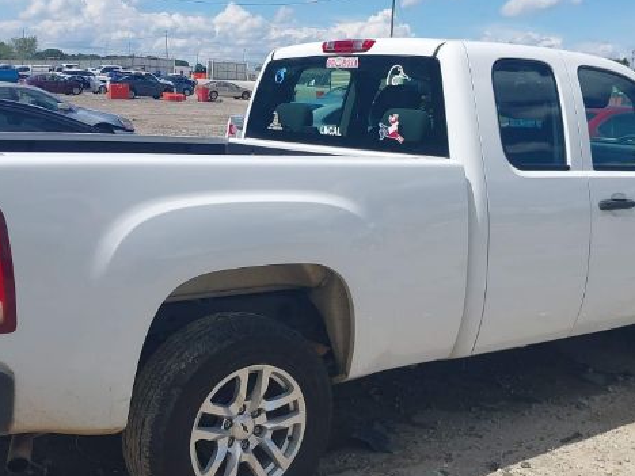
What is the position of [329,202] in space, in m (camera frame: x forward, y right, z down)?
(3.65, 0.05, -0.14)

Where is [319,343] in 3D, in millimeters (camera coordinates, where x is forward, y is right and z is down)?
(4083, 9, 482)

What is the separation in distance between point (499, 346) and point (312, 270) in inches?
48.7

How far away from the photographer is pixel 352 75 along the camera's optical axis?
492 cm

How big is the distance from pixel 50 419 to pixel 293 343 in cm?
100

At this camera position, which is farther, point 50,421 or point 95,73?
point 95,73

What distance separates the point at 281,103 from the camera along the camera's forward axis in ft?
17.9

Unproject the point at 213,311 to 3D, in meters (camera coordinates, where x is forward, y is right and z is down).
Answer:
(3.70, -0.43, 0.30)

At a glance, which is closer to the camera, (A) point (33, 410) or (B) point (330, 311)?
(A) point (33, 410)

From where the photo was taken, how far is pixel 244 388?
354 cm

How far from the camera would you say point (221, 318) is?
3516 mm

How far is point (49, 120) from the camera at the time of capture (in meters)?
7.65

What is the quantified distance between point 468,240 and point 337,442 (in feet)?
4.23

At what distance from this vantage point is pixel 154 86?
59132 mm

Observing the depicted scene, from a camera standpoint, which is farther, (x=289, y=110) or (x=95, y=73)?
(x=95, y=73)

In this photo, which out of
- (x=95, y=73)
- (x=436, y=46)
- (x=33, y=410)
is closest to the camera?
(x=33, y=410)

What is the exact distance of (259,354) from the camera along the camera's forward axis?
3.52 meters

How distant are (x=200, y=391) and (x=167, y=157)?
0.88 m

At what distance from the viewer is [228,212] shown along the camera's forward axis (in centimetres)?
336

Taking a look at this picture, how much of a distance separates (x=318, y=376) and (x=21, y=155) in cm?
148

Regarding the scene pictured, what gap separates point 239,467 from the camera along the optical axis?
3.65m

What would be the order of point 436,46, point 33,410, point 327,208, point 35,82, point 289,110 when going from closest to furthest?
1. point 33,410
2. point 327,208
3. point 436,46
4. point 289,110
5. point 35,82

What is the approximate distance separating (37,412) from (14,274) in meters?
0.51
